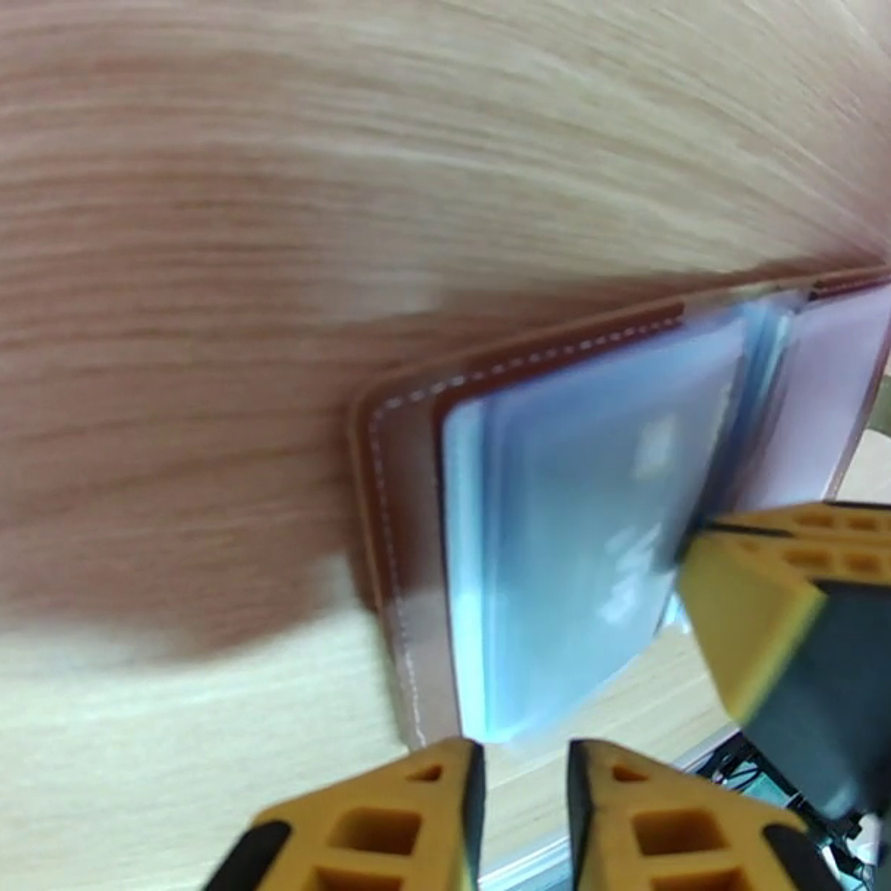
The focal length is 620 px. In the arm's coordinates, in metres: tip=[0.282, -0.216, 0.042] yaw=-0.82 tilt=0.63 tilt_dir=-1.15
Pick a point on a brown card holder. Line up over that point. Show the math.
Brown card holder: at (393, 484)
Spot straight below the gripper: (441, 646)
Error right in the image ≈ -0.002 m
Error up in the image ≈ 0.036 m
Image right, in the arm's axes = (cos(yaw), sin(yaw)) = (cos(-0.82), sin(-0.82)) = (0.682, -0.731)
Image up, in the arm's axes = (-sin(yaw), cos(yaw)) = (0.731, 0.682)
Move = error right × image right + error up × image up = -0.002 × (0.682, -0.731) + 0.036 × (0.731, 0.682) = (0.025, 0.026) m
Goal = tip + move = (0.282, -0.216) + (0.025, 0.026) = (0.307, -0.190) m
Distance to move = √(0.025² + 0.026²) = 0.036 m
Lined up before moving (within 0.02 m)? 0.036 ≥ 0.02, so no
